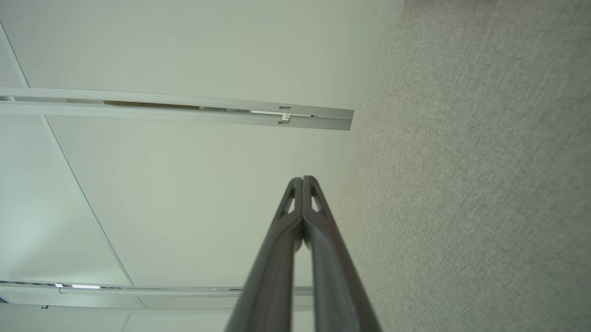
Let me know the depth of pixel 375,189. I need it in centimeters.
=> About 29.6 centimeters.
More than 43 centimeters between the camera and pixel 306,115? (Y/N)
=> Y.
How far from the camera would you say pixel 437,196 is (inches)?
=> About 7.4 inches.
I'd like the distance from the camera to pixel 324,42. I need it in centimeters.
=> About 63.4 centimeters.
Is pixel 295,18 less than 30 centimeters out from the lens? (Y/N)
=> N.
